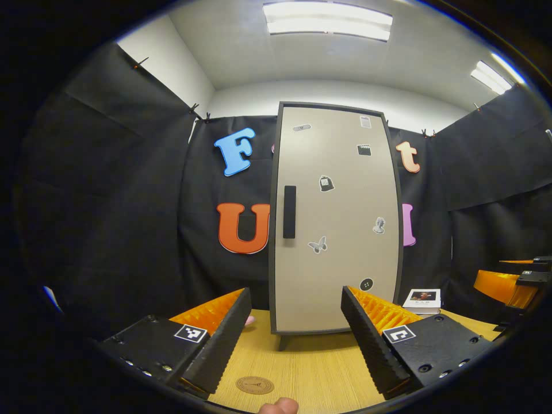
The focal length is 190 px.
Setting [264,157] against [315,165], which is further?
[264,157]

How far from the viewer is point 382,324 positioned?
0.229ft

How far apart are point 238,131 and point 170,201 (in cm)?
67.0

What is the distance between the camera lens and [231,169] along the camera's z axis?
3.597 ft

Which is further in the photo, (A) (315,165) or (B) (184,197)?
(B) (184,197)

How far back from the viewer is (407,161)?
2.996 ft

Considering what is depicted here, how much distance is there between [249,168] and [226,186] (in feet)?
0.63

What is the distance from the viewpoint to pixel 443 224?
31.03 inches

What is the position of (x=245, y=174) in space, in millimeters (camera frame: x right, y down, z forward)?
(-187, -223, 1097)

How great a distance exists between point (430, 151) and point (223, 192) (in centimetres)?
142.6

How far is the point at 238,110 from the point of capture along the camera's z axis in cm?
153.8

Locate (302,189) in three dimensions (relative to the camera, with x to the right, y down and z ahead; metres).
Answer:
(0.061, -0.046, 0.420)

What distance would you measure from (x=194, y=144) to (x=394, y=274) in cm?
137.4

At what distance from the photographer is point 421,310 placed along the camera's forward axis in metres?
0.42

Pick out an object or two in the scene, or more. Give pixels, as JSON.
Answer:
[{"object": "round brown coaster", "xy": [255, 384]}, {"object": "black handle", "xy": [289, 212]}, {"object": "tall beige cabinet", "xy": [335, 218]}]

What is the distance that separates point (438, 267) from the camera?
2.482 ft

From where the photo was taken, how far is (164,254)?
2.991ft

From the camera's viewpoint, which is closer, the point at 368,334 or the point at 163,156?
the point at 368,334
